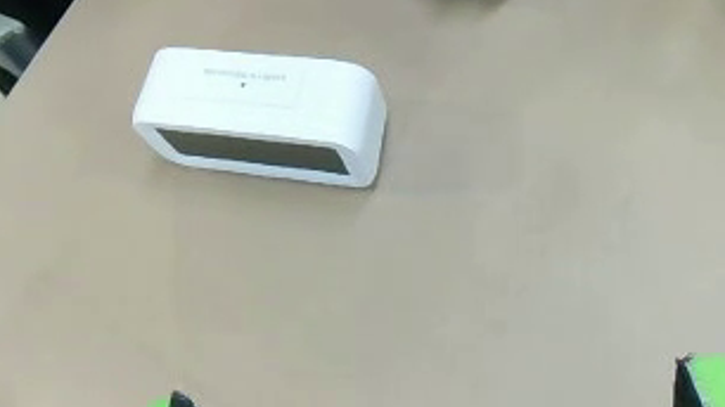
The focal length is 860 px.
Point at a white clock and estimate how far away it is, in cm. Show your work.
Location: (257, 112)
Opposite edges: (137, 98), (384, 129)
Apparent span = √((384 − 137)² + (129 − 98)²) = 249 px
True span ≈ 13.9 cm
Distance = focal length × true span ÷ apparent span = 860 × 13.9 ÷ 249 = 48.0 cm
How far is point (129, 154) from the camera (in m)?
0.534
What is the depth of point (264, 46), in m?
0.547
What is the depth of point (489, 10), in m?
0.529
